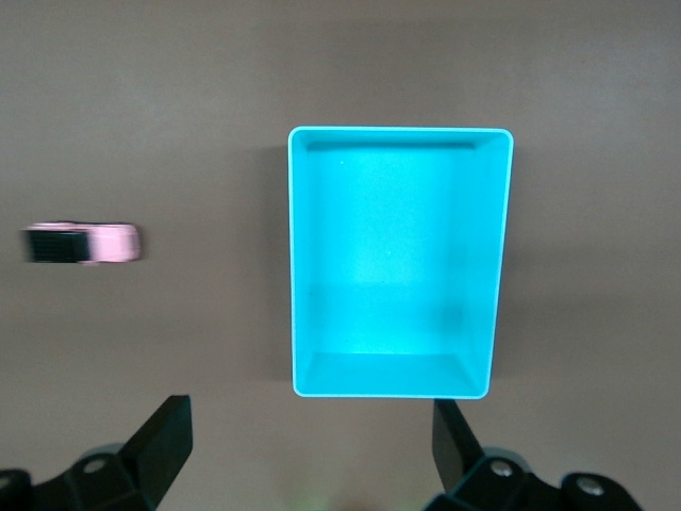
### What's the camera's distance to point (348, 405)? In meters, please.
About 0.604 meters

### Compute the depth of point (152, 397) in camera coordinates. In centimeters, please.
About 60.7 centimeters

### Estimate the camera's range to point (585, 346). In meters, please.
About 0.575 meters

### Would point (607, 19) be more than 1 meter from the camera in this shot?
No

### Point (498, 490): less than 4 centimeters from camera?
No

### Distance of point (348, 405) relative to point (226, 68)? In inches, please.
About 19.1 inches

